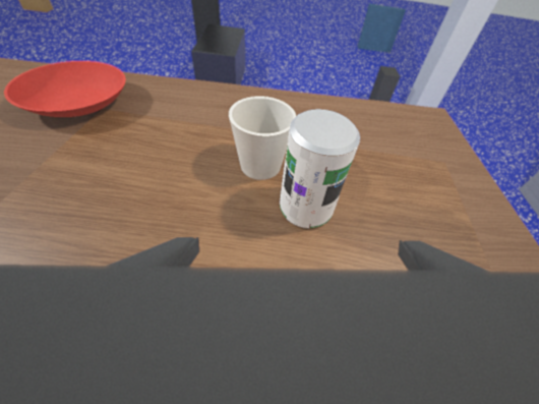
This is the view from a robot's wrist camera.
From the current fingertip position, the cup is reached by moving 1.8 in left, 0.2 in up and 8.4 in forward.
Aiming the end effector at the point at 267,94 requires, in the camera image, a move up.
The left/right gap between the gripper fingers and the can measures 0.6 in right.
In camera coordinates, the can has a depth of 9.5 in.
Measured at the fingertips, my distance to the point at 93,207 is 11.9 in.
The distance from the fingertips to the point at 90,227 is 11.2 in.
